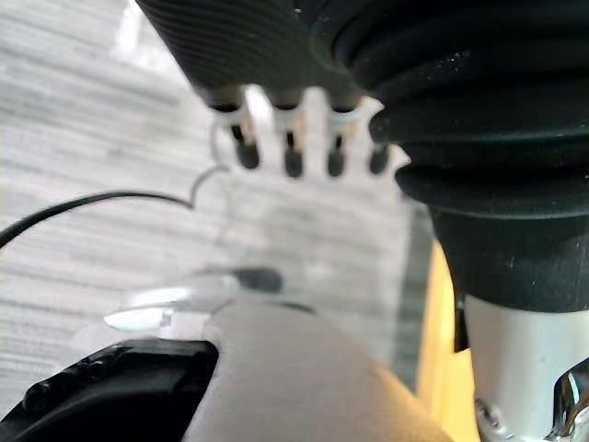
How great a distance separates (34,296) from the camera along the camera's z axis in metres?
0.47

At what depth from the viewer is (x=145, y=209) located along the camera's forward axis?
535 millimetres

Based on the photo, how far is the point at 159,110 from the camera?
562 mm

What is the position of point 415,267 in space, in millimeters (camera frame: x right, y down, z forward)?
(279, 95, 677)

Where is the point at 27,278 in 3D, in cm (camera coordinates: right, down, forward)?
(-47.3, 8.6, 47.3)

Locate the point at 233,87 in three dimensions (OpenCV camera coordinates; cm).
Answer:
(-2.6, -5.3, 10.5)

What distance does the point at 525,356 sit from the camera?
2.64 inches

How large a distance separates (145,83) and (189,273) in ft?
1.29

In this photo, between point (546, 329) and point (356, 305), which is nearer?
point (546, 329)

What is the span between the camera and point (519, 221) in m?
0.06

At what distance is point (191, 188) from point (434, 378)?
0.56m

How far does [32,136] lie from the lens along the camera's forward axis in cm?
49.8

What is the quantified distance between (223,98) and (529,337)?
12.9 centimetres

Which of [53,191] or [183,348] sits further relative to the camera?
[53,191]

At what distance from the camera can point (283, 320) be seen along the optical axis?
10.2 cm

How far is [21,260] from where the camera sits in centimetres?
47.3

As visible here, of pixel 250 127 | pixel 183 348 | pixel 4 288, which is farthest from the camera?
pixel 4 288

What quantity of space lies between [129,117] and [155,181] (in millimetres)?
137

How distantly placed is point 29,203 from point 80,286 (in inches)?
6.72

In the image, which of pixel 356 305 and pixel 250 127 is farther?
pixel 356 305

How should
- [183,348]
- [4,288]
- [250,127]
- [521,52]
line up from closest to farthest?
[521,52], [183,348], [250,127], [4,288]

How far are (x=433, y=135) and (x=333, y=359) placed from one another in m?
0.06

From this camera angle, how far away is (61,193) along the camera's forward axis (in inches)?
19.71
